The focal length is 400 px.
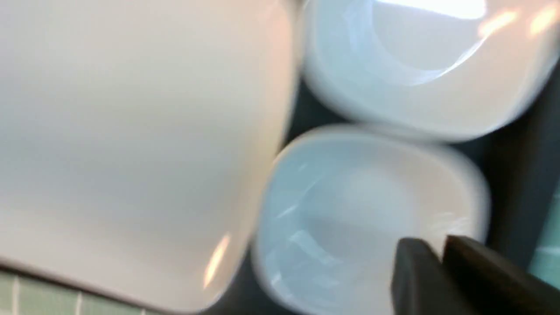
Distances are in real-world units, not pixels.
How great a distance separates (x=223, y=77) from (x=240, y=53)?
1.7 cm

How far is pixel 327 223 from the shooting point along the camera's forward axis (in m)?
0.249

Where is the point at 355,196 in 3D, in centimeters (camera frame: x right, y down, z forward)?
(4.2, 1.9, 24.5)

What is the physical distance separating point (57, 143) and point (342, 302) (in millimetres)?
203

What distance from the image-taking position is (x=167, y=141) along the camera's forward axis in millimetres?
242

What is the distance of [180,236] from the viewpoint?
0.255m

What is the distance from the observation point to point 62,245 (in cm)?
25.8

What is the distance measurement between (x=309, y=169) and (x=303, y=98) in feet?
0.140

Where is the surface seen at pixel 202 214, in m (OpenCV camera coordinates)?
(-0.054, 0.032, 0.252)

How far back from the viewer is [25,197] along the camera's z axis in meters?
0.252

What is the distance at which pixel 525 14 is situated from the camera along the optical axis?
21.7 cm

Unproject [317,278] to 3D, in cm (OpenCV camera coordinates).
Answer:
(1.9, 7.3, 25.5)

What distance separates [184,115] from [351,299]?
0.509 feet

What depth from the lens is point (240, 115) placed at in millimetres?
237

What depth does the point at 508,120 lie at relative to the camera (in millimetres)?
232

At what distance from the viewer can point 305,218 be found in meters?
0.248

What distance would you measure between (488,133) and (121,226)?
23.2 centimetres

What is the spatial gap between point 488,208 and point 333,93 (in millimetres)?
118
